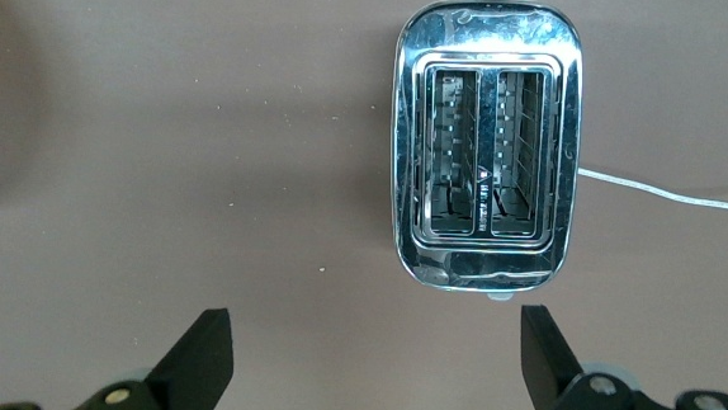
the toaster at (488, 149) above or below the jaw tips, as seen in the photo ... Above.
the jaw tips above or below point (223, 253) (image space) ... Below.
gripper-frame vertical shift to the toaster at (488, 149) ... Up: 2.1 centimetres.
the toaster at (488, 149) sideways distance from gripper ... Right: 7.9 centimetres.
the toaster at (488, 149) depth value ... 40.6 centimetres.
